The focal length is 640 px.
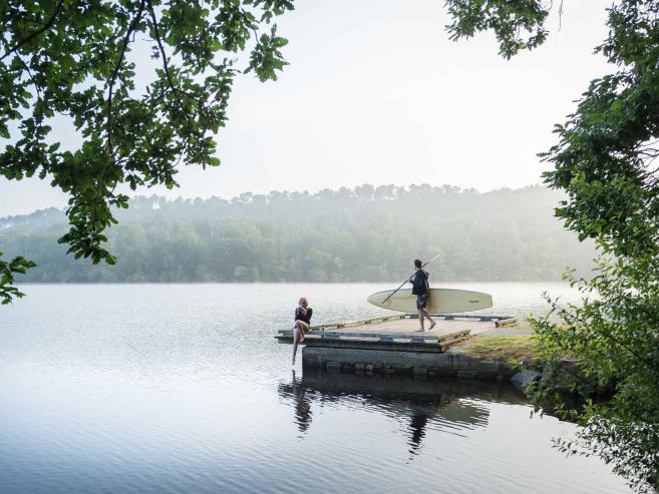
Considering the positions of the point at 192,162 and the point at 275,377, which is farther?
the point at 275,377

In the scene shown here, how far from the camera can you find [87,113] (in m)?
6.49

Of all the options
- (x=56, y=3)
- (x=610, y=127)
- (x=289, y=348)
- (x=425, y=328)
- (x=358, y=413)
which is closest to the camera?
(x=56, y=3)

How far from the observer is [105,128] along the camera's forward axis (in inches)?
257

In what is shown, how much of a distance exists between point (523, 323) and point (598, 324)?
2435 cm

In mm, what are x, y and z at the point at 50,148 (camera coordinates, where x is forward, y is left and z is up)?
(5566, 2468, 870)

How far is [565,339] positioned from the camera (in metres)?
7.08

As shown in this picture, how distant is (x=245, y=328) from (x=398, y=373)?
1921 centimetres

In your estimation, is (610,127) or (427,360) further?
(427,360)

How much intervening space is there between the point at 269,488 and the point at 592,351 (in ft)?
18.3

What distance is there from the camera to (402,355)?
18.2m

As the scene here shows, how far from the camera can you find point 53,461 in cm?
1154

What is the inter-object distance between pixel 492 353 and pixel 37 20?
1486 centimetres

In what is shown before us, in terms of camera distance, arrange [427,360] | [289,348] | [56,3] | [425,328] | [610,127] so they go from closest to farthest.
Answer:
1. [56,3]
2. [610,127]
3. [427,360]
4. [425,328]
5. [289,348]

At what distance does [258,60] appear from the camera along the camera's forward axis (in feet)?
21.2

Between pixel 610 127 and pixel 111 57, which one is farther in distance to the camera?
pixel 610 127

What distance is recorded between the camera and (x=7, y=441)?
42.4ft

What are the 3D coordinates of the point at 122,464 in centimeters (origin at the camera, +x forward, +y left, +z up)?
(1133, 371, -391)

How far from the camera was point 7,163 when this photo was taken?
5549 millimetres

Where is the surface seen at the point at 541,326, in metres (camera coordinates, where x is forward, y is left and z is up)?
(7.35, -2.42, -0.91)

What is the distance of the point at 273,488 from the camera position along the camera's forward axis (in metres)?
9.97

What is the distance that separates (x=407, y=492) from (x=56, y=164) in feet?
23.2

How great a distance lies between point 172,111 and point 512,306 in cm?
5330
